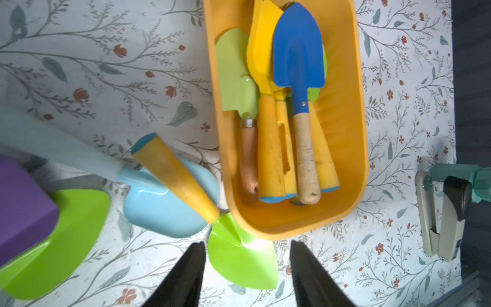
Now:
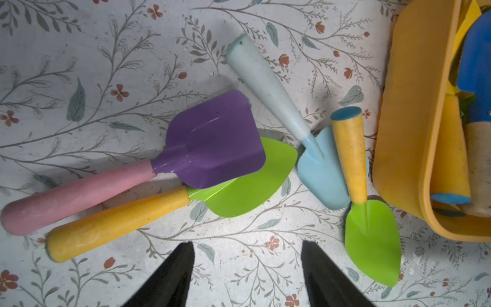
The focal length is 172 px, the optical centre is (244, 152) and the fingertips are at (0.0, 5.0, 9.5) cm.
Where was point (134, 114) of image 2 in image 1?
out of view
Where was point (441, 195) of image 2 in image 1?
[265, 198]
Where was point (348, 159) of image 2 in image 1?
[171, 185]
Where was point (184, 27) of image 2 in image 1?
out of view
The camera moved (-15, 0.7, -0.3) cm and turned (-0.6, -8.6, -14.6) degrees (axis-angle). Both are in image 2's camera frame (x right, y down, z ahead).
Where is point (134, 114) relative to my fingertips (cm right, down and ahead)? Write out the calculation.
In image 1: out of view, so can't triangulate
Depth by eye ≈ 15.9 cm
Right of the camera ≈ -10.2 cm
Down from the camera ≈ -3.3 cm
From the fingertips = (right, down, depth) - fingertips = (-10.2, -3.3, 15.9) - (0.0, 5.0, 9.5) = (-10.2, -8.3, 6.4) cm
Between the fingers? no
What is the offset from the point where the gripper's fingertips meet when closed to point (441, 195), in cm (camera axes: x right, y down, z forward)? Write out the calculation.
In image 1: (265, 198)
Lens distortion: small
With the camera's turn undone = (265, 198) rotated by (0.6, 8.6, 14.6) degrees = (279, 204)
Shift in x = 279 - 441 = -162 px
Pixels from centre = 279 - 244 = 35 px
Depth = (focal length × move right - pixels from centre × move ahead) / shift = (172 × (-15) - 35 × (-0.3)) / (-162) = (-2580 - (-10.5)) / (-162) = -2569.5 / (-162) = 15.9 cm
Right of the camera ≈ 18.3 cm
Down from the camera ≈ 3.7 cm
From the fingertips = (right, down, depth) - fingertips = (18.3, 3.7, 15.9) - (0.0, 5.0, 9.5) = (18.3, -1.3, 6.4) cm
Between the fingers? no
